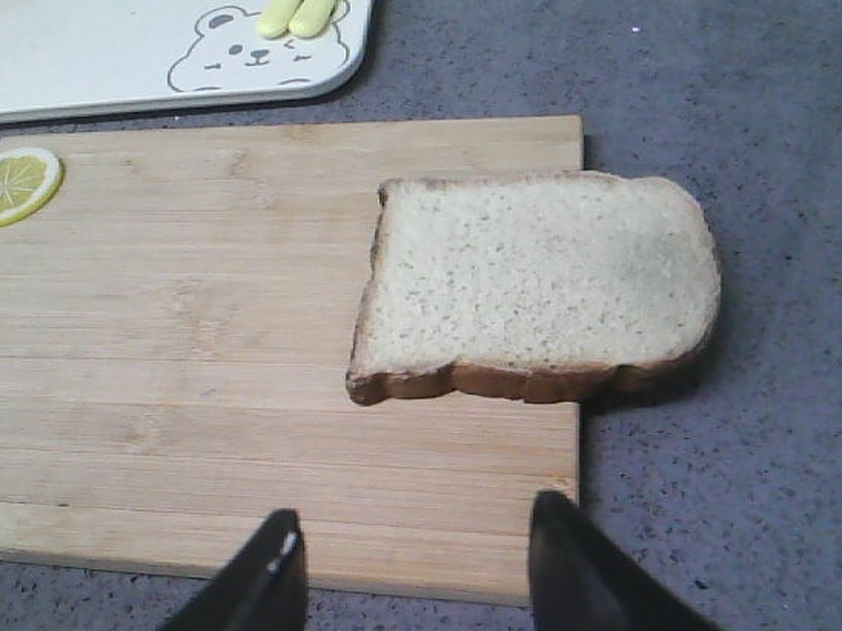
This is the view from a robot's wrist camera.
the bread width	5 inches
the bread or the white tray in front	the bread
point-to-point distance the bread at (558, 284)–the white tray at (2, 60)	16 inches
